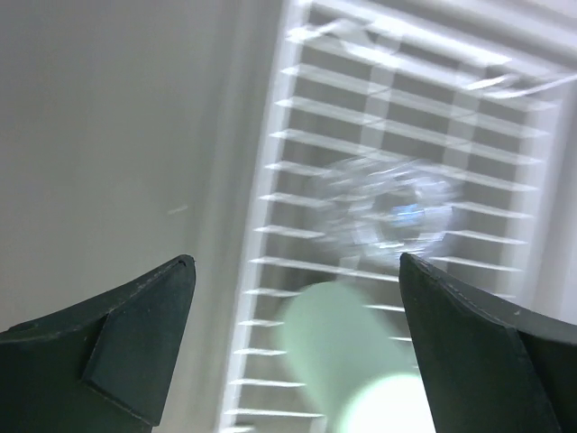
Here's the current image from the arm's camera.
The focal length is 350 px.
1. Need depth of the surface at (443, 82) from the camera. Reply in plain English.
Roughly 35.9 cm.
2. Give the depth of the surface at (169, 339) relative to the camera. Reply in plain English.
Roughly 12.1 cm.
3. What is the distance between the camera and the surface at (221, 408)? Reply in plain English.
Roughly 34.1 cm from the viewpoint.
